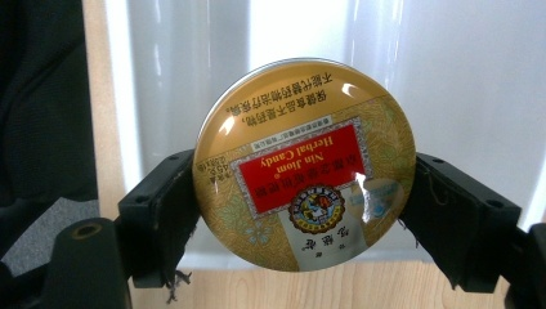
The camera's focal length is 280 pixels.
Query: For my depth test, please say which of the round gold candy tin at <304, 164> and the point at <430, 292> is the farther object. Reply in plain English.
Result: The point at <430, 292>, I'd say.
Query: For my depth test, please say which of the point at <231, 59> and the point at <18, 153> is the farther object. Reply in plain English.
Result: The point at <18, 153>, I'd say.
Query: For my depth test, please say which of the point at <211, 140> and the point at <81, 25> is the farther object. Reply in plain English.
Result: The point at <81, 25>, I'd say.
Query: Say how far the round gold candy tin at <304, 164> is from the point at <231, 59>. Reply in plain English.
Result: The distance is about 164 mm.
